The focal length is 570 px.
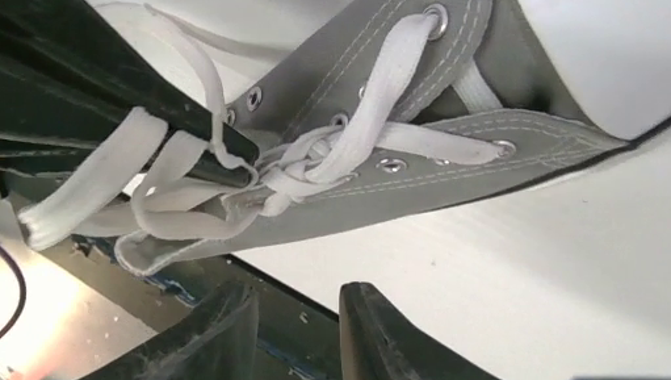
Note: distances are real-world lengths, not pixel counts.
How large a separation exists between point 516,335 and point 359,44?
0.515 ft

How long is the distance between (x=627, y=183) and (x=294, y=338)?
222 millimetres

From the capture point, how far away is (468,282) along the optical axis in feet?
0.836

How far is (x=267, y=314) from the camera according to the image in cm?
35.5

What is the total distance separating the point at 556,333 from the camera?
244 millimetres

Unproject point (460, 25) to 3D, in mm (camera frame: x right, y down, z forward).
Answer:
(32, -42, 150)

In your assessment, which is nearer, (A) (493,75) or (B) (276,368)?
(A) (493,75)

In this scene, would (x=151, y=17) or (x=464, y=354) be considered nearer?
(x=151, y=17)

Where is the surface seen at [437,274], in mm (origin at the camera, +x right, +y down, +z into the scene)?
(47, 39, 262)

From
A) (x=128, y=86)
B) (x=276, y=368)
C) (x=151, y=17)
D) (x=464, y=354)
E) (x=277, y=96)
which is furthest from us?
(x=276, y=368)

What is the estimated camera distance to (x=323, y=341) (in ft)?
1.106

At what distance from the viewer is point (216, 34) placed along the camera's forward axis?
257 mm

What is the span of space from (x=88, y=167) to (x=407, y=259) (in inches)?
6.68

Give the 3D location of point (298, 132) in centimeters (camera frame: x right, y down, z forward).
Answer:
(-1.3, -1.9, 19.4)

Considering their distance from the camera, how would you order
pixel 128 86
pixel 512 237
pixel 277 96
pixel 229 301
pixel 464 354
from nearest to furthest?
pixel 229 301 → pixel 128 86 → pixel 277 96 → pixel 512 237 → pixel 464 354

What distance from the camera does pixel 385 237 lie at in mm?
267

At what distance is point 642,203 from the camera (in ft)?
0.642

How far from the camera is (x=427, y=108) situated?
0.168 m

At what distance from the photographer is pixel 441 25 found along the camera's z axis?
0.152 meters

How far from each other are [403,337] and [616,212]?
5.36 inches

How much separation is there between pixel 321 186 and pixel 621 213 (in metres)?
0.106

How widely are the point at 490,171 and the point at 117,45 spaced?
11.6 centimetres

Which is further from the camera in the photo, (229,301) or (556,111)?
(556,111)
